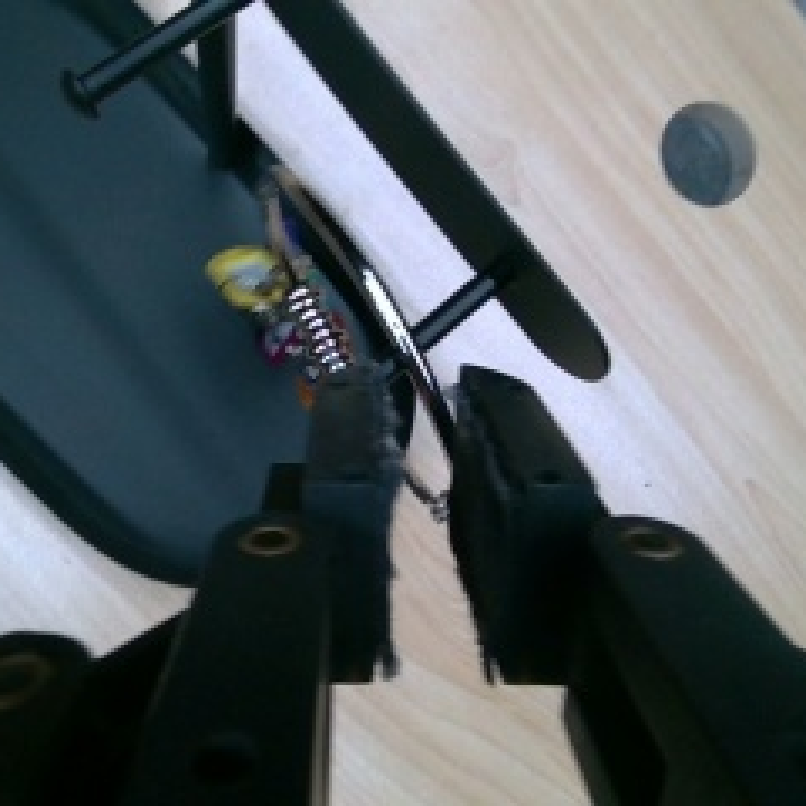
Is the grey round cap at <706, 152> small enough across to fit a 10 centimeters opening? Yes.
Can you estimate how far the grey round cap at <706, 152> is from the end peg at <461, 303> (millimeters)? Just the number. 290
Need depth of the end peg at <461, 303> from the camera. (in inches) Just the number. 4.7
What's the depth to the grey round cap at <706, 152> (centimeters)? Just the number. 34.6
